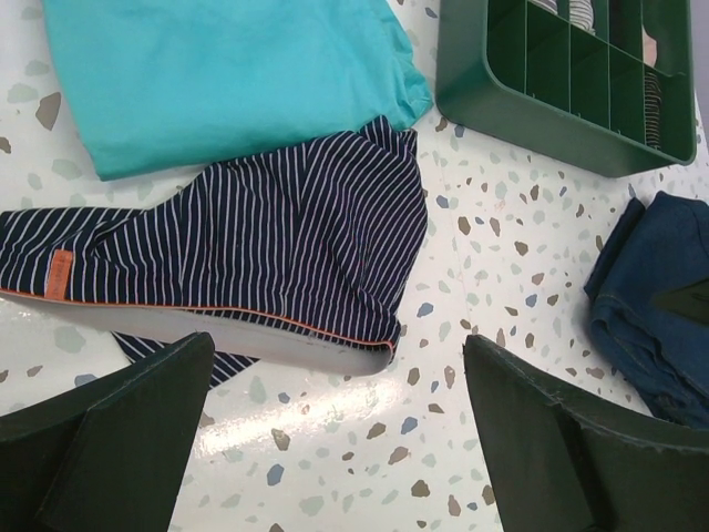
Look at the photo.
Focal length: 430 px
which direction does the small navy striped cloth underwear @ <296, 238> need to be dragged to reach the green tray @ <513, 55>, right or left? right
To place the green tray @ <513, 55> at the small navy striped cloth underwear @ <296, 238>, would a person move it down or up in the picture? down
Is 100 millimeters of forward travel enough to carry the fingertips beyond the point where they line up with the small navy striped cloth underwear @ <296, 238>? no
